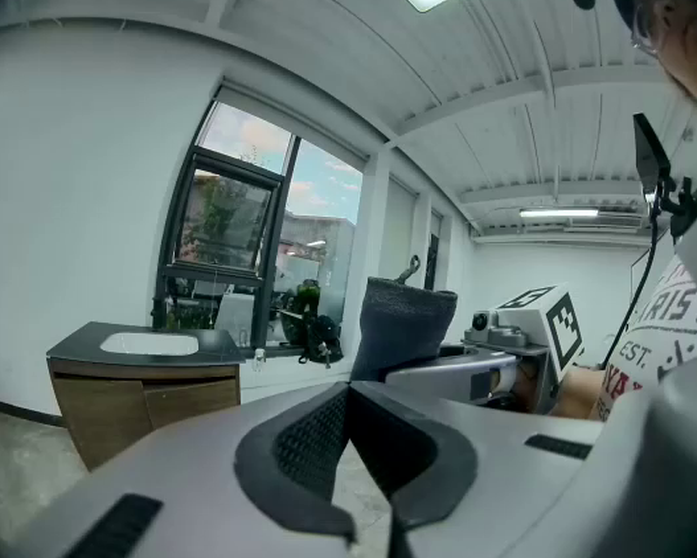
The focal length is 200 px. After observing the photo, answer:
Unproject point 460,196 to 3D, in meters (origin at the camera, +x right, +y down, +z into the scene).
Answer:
(1.902, -1.410, 3.019)

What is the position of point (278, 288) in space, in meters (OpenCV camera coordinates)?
(-0.633, 0.088, 1.749)

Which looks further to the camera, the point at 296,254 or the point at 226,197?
the point at 296,254

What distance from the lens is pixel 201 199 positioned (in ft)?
4.135

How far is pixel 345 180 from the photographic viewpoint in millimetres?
2120

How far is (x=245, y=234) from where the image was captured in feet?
4.937

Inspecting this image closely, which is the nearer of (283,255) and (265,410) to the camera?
(265,410)

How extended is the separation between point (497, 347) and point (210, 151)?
1915 mm

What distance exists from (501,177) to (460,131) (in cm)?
115.1

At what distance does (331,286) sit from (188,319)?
4.536 feet

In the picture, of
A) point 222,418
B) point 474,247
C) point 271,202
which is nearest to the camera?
point 222,418

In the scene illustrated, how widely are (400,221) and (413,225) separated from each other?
310mm

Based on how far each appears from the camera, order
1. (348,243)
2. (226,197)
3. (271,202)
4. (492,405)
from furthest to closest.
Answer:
(348,243)
(271,202)
(226,197)
(492,405)

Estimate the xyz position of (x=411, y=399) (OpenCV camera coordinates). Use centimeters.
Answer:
(3.0, 5.6, 8.2)

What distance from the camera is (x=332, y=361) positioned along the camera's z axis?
1.745 metres

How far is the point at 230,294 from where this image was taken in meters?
1.536

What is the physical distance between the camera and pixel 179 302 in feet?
4.230

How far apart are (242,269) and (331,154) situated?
1.421 meters

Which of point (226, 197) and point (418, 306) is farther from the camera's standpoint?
point (226, 197)

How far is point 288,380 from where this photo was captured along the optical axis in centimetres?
150.2

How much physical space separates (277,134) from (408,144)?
4.767 feet

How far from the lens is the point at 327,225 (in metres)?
2.024

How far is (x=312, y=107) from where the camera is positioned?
1.500m
